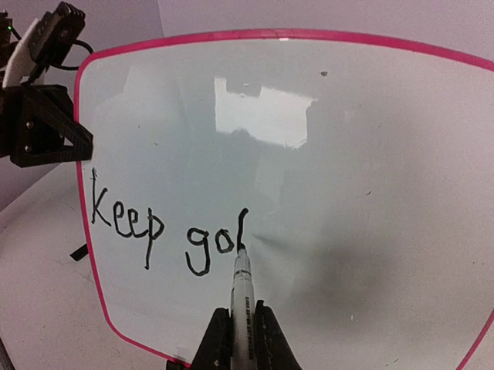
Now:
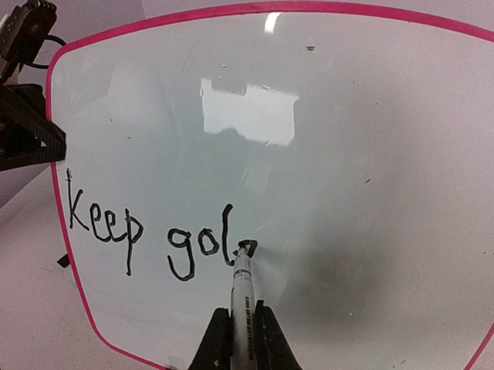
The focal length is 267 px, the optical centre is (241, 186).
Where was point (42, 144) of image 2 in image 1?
[68, 143]
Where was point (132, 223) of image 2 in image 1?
[154, 221]
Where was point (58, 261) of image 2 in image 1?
[71, 255]
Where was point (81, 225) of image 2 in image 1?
[103, 221]
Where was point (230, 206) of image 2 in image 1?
[245, 210]
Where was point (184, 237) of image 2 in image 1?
[202, 236]
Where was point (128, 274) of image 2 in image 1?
[146, 267]
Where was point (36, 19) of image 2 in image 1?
[66, 25]
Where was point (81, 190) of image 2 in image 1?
[105, 189]
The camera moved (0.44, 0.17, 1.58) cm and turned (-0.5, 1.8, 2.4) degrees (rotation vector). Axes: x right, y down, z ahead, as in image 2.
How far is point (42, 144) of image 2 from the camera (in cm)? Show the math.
Same point in image 1: (68, 143)
Lens distortion: too large to triangulate
Estimated depth ≈ 18.2 cm
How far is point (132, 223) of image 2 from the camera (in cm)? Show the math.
Same point in image 1: (154, 221)
Lens distortion: too large to triangulate
Estimated depth ≈ 16.2 cm
